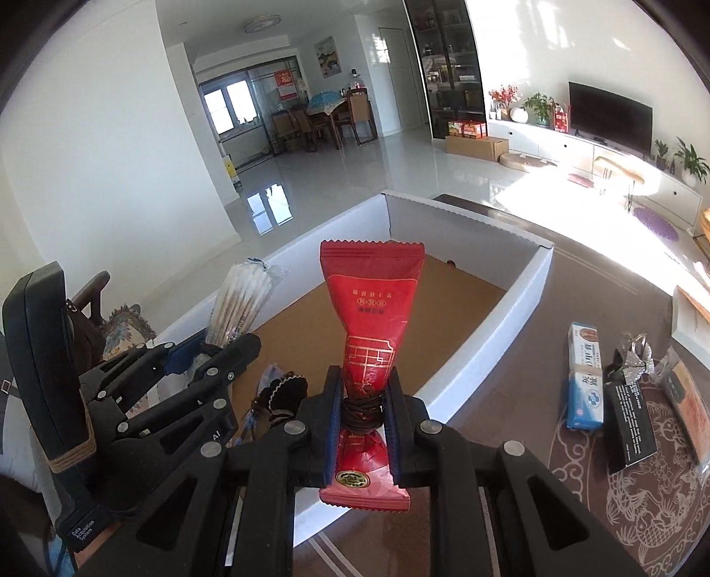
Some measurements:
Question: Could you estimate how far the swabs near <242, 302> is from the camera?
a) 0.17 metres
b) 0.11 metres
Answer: a

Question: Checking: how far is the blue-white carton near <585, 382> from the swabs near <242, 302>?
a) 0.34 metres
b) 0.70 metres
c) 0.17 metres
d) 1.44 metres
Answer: a

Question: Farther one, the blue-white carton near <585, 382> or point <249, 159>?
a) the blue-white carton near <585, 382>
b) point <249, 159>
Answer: b

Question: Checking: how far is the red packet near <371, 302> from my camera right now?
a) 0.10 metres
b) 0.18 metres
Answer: a

